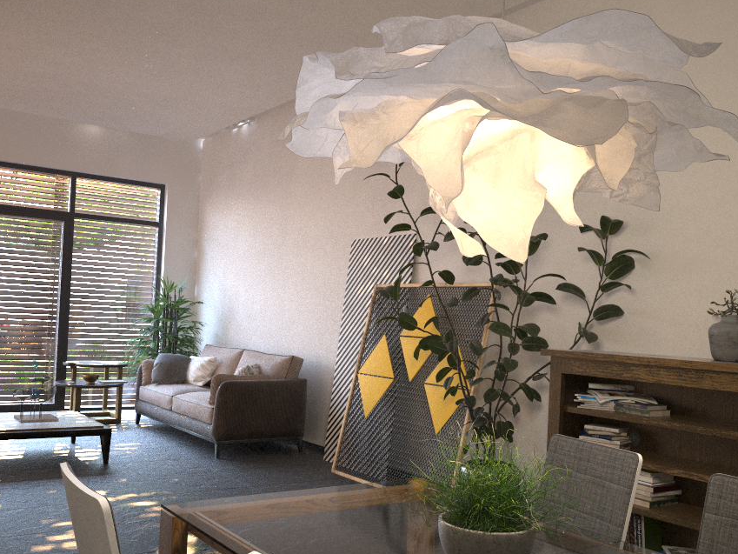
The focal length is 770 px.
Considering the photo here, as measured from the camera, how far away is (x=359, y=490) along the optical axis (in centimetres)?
259

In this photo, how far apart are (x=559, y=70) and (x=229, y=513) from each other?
59.1 inches

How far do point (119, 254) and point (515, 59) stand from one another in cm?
891

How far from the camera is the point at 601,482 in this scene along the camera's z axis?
2.49 meters

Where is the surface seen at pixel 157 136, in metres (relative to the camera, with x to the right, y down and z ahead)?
(-2.60, -1.73, 9.57)

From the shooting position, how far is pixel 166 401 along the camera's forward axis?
305 inches

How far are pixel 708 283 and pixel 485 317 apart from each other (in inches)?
52.5

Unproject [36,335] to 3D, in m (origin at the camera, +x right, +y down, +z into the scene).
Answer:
(-3.98, 0.70, 9.21)

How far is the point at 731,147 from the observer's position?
164 inches

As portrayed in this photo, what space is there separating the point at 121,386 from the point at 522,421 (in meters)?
5.11

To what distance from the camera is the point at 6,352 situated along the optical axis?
355 inches

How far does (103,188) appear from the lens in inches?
382

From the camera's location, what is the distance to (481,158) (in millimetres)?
1680

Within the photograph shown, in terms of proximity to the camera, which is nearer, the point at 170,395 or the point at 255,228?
the point at 170,395

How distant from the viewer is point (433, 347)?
17.1ft

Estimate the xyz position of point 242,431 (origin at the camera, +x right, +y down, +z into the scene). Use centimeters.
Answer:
(-114, 139, 685)

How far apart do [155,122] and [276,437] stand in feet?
13.2

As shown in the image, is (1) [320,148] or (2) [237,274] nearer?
(1) [320,148]

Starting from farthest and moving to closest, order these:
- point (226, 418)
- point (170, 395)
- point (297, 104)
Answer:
1. point (170, 395)
2. point (226, 418)
3. point (297, 104)

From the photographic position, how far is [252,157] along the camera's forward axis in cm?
901

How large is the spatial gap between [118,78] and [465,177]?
6.33 m

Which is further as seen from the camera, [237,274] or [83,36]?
[237,274]

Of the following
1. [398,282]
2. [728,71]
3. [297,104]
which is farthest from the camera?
[398,282]
